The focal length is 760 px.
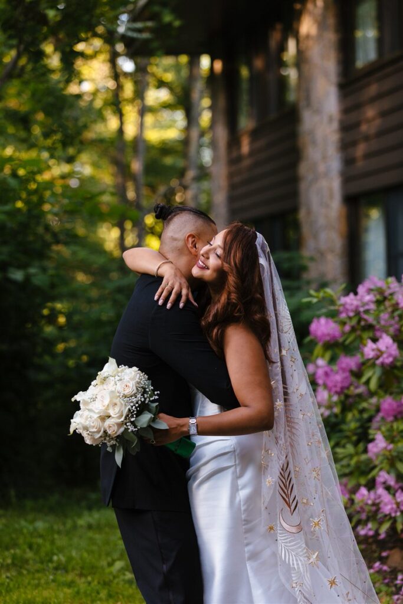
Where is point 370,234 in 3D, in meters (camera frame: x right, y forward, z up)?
(2.26, 10.19, 0.90)

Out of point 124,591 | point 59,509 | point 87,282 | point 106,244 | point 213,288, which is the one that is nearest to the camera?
point 213,288

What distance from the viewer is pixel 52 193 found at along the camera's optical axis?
25.7 ft

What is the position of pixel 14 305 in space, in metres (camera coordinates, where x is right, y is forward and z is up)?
(-2.06, 8.41, -0.04)

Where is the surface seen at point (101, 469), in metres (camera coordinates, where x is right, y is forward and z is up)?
(-0.39, 2.96, -0.65)

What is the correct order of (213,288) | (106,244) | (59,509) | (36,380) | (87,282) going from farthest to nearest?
(106,244), (87,282), (36,380), (59,509), (213,288)

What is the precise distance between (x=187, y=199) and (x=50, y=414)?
11.7 metres

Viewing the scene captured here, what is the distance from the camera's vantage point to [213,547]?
2.80 metres

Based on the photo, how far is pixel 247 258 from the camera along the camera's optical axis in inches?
111

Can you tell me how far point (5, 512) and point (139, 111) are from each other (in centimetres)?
1016

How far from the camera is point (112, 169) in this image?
87.2ft

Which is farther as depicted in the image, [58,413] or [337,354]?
[58,413]

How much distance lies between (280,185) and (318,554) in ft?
32.2

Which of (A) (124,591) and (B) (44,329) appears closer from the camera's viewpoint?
(A) (124,591)

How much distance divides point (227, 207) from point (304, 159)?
329cm

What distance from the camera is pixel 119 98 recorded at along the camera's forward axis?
13.0m

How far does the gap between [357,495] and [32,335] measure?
5.00 m

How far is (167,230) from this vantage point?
312cm

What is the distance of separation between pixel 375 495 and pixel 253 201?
9023 millimetres

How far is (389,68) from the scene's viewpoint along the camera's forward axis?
9.44 m

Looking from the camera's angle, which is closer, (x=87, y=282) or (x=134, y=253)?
(x=134, y=253)

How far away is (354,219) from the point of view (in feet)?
34.5

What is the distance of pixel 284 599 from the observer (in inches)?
112
